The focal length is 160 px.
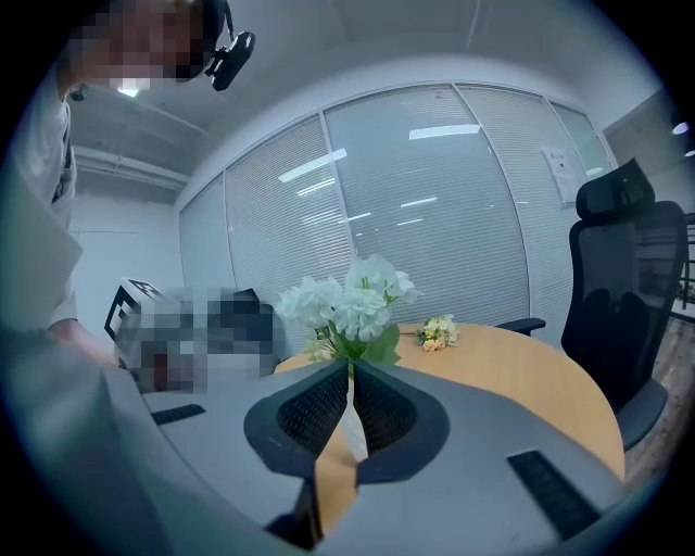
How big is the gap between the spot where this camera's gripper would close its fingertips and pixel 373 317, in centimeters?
3.7

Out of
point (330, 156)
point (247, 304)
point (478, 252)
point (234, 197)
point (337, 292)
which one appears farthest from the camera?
point (234, 197)

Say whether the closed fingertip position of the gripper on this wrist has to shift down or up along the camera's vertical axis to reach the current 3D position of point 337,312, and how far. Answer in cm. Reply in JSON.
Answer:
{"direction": "up", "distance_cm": 2.5}

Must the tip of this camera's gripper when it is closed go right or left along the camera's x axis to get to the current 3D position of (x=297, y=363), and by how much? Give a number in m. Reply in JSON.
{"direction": "left", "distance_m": 0.223}

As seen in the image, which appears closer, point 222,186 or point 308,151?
point 308,151

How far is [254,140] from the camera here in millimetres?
1137

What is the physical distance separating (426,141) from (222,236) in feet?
5.939

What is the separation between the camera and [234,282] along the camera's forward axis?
49.97 inches

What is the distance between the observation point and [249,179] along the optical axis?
46.03 inches

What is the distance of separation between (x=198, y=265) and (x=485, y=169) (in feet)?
8.756

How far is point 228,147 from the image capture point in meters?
1.222

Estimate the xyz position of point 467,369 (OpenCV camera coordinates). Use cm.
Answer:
(32.5, 25.6, 35.7)

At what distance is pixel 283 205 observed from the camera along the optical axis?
1096 millimetres

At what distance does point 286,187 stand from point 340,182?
1.385 ft

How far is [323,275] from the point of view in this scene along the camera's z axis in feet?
3.494

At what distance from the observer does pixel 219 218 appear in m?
1.280

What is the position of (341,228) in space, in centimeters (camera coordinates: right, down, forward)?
(-4.8, -30.4, 101.0)

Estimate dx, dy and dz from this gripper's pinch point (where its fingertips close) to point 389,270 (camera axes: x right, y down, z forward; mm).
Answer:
(44, -58, 41)

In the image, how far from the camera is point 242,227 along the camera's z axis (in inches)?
47.46

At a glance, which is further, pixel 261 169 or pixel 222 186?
pixel 222 186

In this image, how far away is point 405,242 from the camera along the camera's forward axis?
92.8 centimetres

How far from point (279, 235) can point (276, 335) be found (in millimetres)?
749

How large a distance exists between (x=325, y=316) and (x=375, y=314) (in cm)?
4.0

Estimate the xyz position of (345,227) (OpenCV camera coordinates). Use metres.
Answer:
(-0.021, -0.308, 1.002)

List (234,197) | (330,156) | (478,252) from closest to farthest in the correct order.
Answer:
(478,252) < (330,156) < (234,197)

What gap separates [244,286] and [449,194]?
1.628 metres

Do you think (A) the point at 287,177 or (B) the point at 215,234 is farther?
(B) the point at 215,234
